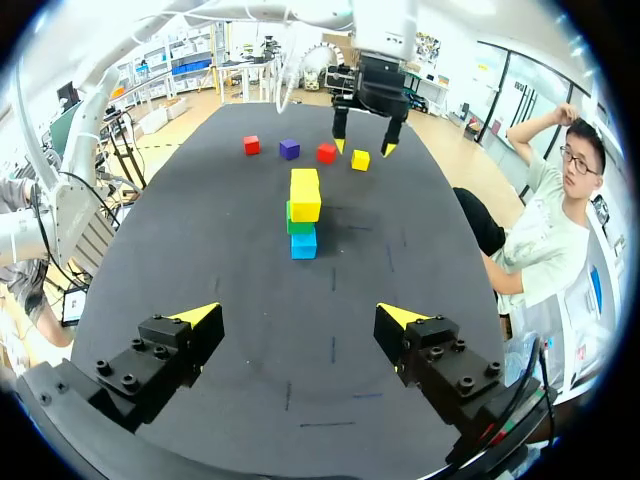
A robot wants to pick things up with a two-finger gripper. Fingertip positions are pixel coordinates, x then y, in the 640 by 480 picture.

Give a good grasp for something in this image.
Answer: [[240, 150], [264, 146]]

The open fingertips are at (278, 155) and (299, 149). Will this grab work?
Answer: Yes

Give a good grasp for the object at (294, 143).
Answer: [[273, 158], [301, 146]]

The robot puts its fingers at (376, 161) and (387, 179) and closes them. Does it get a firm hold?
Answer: No

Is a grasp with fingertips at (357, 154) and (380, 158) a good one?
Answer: No

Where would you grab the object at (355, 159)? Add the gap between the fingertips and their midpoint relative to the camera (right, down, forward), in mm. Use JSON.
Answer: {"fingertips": [[346, 161], [371, 165]], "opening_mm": 53, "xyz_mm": [105, -144, 408]}

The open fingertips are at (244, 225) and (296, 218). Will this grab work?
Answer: No

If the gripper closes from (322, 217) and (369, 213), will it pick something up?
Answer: No

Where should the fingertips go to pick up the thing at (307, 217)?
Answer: [[282, 203], [324, 204]]

